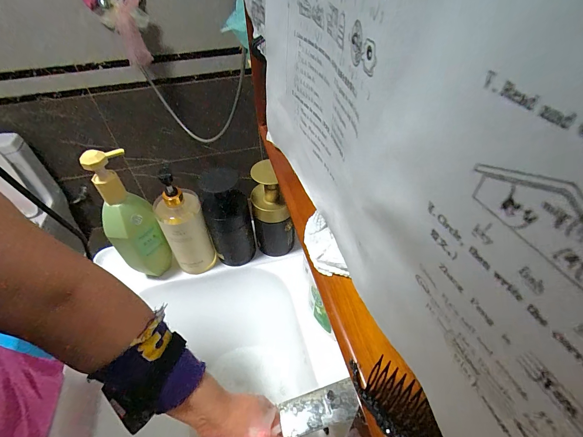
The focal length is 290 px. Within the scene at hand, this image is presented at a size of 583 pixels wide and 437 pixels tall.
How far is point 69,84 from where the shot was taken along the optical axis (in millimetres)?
1292

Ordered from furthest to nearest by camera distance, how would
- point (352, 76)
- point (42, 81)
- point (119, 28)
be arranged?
point (42, 81)
point (119, 28)
point (352, 76)

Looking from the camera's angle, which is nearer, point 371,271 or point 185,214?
point 371,271

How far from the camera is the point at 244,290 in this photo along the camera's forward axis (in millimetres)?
606

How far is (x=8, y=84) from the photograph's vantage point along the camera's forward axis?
1.237m

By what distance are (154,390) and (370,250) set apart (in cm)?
33.5

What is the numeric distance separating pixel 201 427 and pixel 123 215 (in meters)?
0.322

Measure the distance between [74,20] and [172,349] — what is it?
1435 millimetres

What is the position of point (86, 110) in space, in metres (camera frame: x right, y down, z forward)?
(-0.952, -0.502, 1.322)

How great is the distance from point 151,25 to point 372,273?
1.578 meters

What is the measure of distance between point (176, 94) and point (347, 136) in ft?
4.652

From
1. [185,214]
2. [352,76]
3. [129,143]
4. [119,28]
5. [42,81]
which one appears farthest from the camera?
[129,143]

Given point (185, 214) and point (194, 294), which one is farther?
point (194, 294)

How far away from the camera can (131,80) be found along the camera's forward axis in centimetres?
128.2

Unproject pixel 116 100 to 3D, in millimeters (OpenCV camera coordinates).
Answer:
(-832, -559, 1355)

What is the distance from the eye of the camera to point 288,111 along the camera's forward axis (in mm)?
180

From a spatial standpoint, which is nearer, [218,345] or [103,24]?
[218,345]

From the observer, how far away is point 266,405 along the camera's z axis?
38.5 centimetres

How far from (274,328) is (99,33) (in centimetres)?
135.6

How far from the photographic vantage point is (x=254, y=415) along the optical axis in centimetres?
36.3

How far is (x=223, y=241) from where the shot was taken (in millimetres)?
558

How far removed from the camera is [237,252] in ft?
1.902

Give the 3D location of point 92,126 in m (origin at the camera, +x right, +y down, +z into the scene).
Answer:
(-0.946, -0.435, 1.354)
